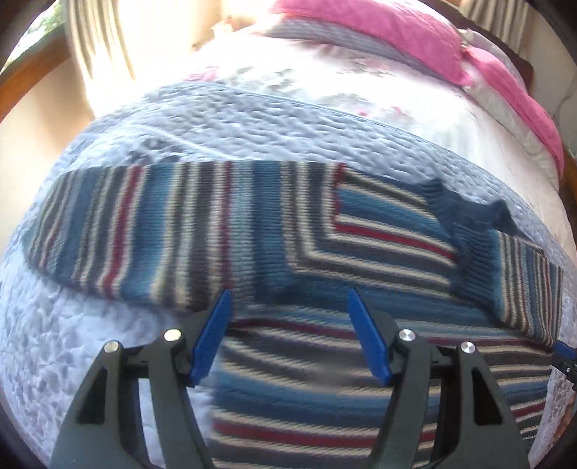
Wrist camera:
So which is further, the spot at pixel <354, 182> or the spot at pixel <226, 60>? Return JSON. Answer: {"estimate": "spot at pixel <226, 60>"}
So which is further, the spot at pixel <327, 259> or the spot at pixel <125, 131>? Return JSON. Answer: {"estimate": "spot at pixel <125, 131>"}
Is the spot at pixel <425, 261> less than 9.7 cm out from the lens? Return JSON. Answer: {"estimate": false}
